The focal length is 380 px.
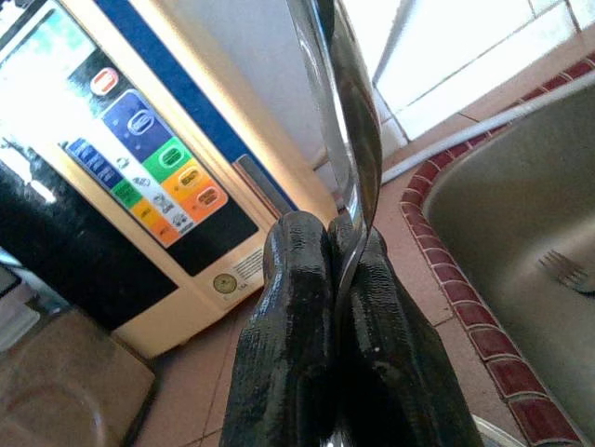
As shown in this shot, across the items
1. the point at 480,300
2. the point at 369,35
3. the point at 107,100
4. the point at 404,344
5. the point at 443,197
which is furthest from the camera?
the point at 369,35

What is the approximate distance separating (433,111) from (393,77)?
6.0 centimetres

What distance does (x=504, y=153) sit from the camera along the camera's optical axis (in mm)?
341

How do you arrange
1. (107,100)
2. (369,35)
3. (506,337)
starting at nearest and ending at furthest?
(506,337), (107,100), (369,35)

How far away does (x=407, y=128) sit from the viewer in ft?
1.406

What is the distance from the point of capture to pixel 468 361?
179 millimetres

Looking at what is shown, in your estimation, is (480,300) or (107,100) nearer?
(480,300)

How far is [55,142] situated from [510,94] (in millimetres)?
407

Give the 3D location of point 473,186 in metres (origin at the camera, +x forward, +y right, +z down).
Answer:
(0.350, 0.164, -0.036)

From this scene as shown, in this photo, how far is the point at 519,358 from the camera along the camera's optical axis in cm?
17.2

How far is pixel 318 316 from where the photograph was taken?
62mm

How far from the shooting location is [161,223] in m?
0.291

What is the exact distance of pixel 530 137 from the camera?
1.094ft

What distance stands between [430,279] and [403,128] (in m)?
0.244

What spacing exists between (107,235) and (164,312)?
0.082m

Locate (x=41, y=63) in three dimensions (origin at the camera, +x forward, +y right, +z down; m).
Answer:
(0.245, -0.171, -0.106)

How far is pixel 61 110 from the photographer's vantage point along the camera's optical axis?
257mm

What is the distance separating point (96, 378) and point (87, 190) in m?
0.147

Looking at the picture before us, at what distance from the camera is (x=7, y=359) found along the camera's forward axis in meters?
0.252

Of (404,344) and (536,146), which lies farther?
(536,146)

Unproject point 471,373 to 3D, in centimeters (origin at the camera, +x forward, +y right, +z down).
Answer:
(17.3, 8.0, 6.9)

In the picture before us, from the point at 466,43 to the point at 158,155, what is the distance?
33.5 centimetres

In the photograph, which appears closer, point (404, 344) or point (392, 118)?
point (404, 344)
